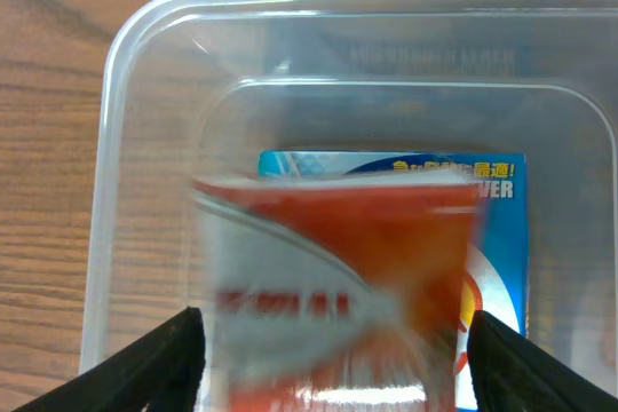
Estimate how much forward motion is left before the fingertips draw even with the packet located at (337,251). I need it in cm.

roughly 1.4 cm

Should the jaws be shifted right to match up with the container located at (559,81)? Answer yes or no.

yes

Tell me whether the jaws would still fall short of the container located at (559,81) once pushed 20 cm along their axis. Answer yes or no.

no

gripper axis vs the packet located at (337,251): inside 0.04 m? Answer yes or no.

yes

